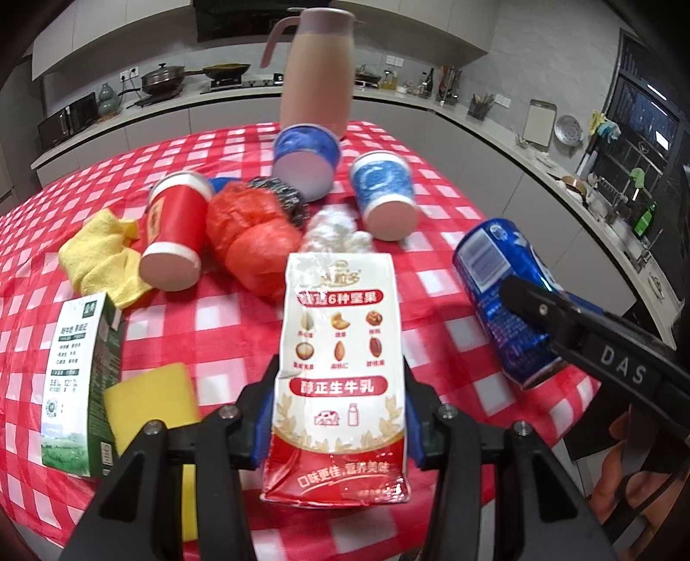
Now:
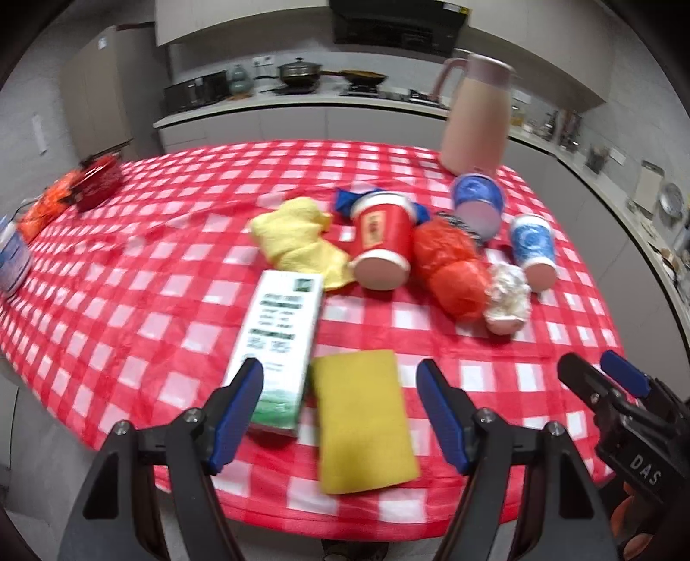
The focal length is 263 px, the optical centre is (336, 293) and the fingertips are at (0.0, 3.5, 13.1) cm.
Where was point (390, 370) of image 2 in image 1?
[180, 392]
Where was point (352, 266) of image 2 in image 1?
[139, 275]
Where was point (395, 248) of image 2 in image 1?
[175, 236]
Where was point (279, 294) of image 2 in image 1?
[71, 326]
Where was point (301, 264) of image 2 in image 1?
[99, 285]
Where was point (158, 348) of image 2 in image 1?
[18, 410]
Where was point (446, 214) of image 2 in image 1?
[260, 179]
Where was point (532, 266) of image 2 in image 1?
[377, 208]
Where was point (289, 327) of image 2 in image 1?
[76, 361]
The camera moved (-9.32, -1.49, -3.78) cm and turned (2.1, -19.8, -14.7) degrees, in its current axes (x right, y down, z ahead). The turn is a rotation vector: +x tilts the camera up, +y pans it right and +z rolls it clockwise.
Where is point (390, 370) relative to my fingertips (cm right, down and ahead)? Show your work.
Match in image 1: (180, 392)
Lens distortion: too large to triangulate
Depth ~ 18.0 cm
Right of the camera ~ 3.9 cm
Down from the camera ~ 5.5 cm
Offset = (right, down, depth) - fingertips = (3.9, 5.5, 18.0) - (0.0, 3.5, 13.1) = (3.9, 2.0, 4.9) cm
Is that point where the fingertips would close? no
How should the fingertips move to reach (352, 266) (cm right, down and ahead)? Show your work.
Match in image 1: (139, 275)
Lens distortion: too large to triangulate
Depth ~ 23.6 cm
Right of the camera = (x - centre x) * depth / focal length = (352 - 336) * 23.6 / 263 = 1.4 cm
Down from the camera = (y - centre y) * depth / focal length = (266 - 293) * 23.6 / 263 = -2.4 cm
Offset = (right, down, depth) - fingertips = (1.4, -2.4, 23.6) - (0.0, 3.5, 13.1) = (1.4, -5.9, 10.5) cm
Is that point where the fingertips would close? no
